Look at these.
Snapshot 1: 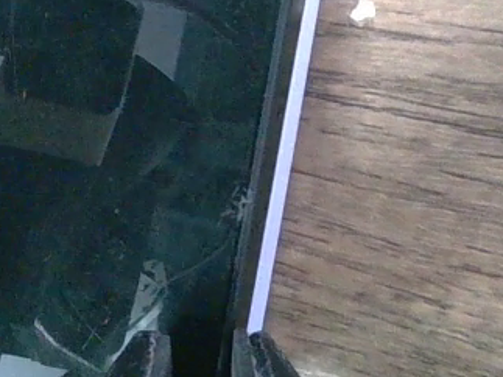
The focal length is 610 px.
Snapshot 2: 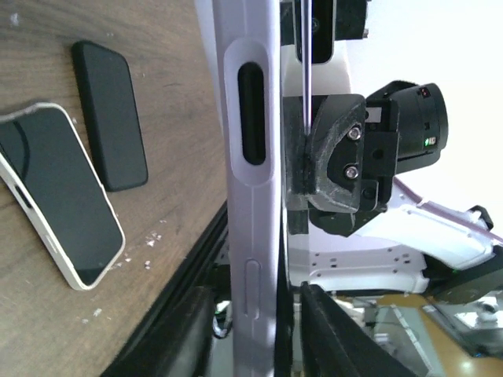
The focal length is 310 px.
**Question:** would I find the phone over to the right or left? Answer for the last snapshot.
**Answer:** left

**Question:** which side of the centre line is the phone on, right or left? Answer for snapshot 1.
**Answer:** left

